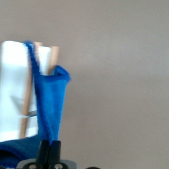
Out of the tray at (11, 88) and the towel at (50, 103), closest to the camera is the towel.
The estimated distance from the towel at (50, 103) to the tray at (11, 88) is 10.6in.
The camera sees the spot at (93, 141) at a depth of 21.6in.
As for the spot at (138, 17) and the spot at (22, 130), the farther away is the spot at (138, 17).
